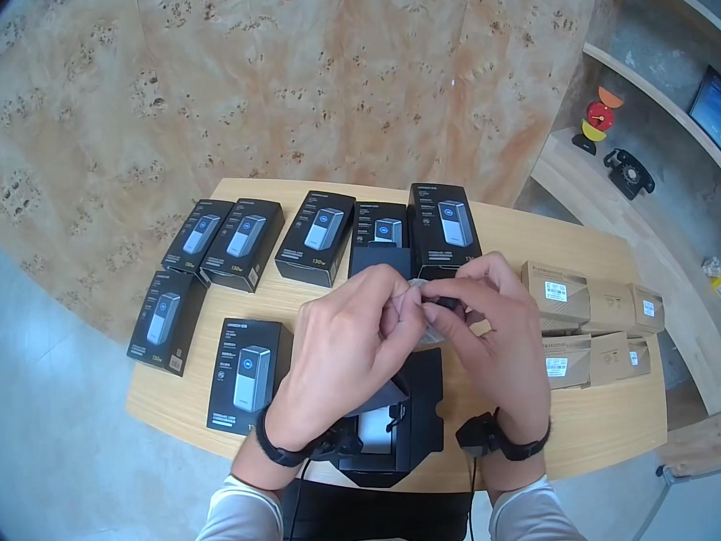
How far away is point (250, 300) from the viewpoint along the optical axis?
513 millimetres

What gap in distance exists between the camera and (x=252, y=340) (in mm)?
419

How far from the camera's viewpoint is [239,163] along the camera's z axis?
948mm

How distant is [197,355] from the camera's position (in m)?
0.452

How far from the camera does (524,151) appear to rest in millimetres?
1085

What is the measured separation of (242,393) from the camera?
1.218 ft

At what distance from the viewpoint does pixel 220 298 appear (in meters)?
0.522

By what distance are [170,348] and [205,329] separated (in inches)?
3.20

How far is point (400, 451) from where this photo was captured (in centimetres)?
33.9

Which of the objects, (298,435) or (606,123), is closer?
(298,435)

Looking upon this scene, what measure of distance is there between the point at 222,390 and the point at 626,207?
1.383 metres

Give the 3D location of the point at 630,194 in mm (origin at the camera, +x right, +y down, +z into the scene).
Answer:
(1029, -296, 732)

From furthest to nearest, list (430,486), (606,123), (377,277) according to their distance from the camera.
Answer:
(606,123) > (430,486) > (377,277)

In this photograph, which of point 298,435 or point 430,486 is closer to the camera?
point 298,435

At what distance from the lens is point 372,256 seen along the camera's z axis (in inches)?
19.66

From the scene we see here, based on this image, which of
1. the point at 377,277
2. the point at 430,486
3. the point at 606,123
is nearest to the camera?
the point at 377,277

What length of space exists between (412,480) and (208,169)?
1035 millimetres

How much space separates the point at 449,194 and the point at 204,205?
0.505 meters

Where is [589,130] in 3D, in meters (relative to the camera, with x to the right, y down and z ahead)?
(0.912, -0.569, 0.810)

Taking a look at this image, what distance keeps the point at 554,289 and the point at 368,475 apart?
40.5 cm

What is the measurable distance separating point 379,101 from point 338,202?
783mm

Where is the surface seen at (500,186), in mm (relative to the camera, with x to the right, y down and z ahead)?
(688, -419, 1294)
